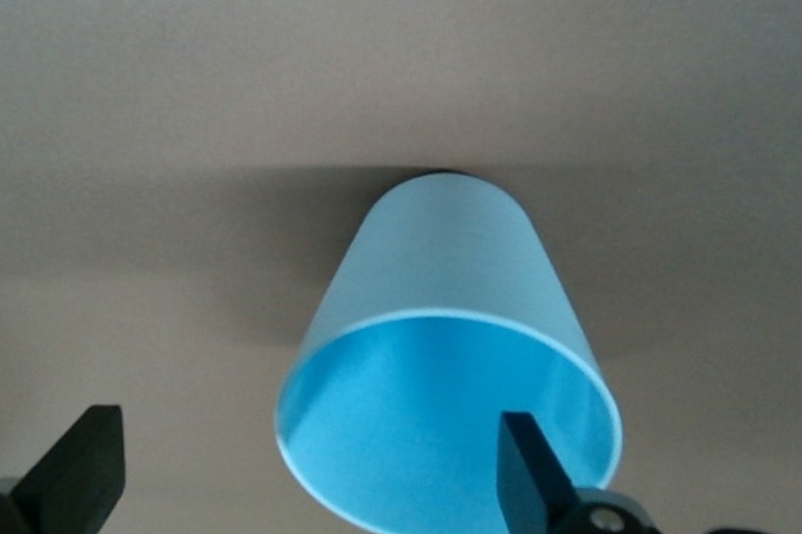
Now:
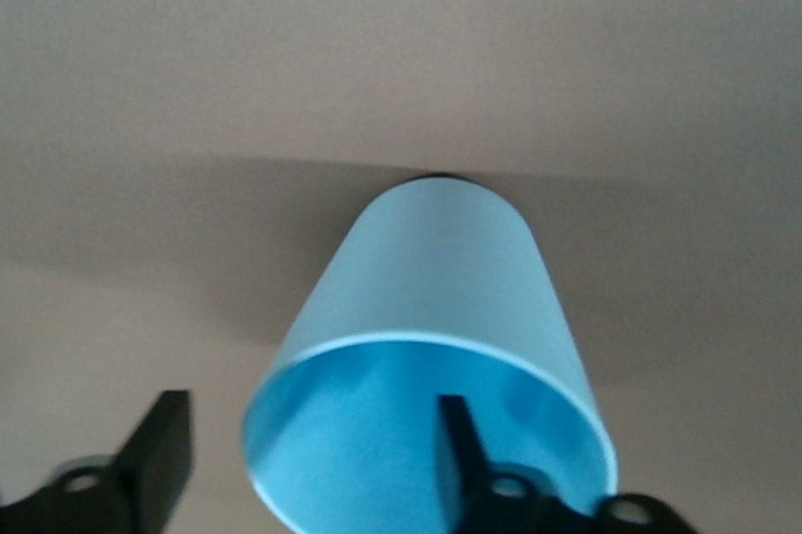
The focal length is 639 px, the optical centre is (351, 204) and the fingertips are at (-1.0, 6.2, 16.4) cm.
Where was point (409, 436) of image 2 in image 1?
[431, 413]
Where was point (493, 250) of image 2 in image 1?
[496, 234]
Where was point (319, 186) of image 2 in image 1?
[327, 190]
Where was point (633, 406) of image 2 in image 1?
[636, 377]
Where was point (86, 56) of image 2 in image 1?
[101, 83]
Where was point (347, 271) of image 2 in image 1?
[362, 263]
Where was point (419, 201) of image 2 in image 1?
[423, 195]
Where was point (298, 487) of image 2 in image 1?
[330, 465]
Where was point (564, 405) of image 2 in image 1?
[574, 371]
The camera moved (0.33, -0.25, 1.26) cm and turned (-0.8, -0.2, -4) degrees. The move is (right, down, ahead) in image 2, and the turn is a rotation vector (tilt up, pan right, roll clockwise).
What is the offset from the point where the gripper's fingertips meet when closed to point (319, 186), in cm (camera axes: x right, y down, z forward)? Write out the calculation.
Match in image 1: (327, 190)
Lens distortion: small
Corrected for the turn = (327, 190) rotated by (0.8, 0.2, 4) degrees = (331, 180)
Shift in x = 331 - 319 = 12 px
Pixels from centre = 331 - 351 = -20 px
Depth = (focal length * move right - pixels from centre * move ahead) / shift = (639 * 0.33 - (-20) * 1.26) / 12 = (210.87 - (-25.2)) / 12 = 236.07 / 12 = 19.7 cm
Right of the camera = (x - centre x) * depth / focal length = (319 - 351) * 19.7 / 639 = -1.0 cm
Down from the camera = (y - centre y) * depth / focal length = (186 - 204) * 19.7 / 639 = -0.6 cm
Offset = (right, down, depth) - fingertips = (-1.0, -0.6, 19.7) - (-1.0, 6.2, 16.4) = (0.0, -6.8, 3.3) cm
Would closing now pinch that exact spot? no
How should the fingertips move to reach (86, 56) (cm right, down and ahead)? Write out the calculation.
Match in image 1: (101, 83)
Lens distortion: small
Corrected for the turn = (101, 83) rotated by (0.8, 0.2, 4) degrees = (112, 57)
Shift in x = 112 - 86 = 26 px
Pixels from centre = 112 - 351 = -239 px
Depth = (focal length * move right - pixels from centre * move ahead) / shift = (639 * 0.33 - (-239) * 1.26) / 26 = (210.87 - (-301.14)) / 26 = 512.01 / 26 = 19.7 cm
Right of the camera = (x - centre x) * depth / focal length = (86 - 351) * 19.7 / 639 = -8.2 cm
Down from the camera = (y - centre y) * depth / focal length = (56 - 204) * 19.7 / 639 = -4.6 cm
Offset = (right, down, depth) - fingertips = (-8.2, -4.6, 19.7) - (-1.0, 6.2, 16.4) = (-7.2, -10.8, 3.3) cm
Would closing now pinch that exact spot? no
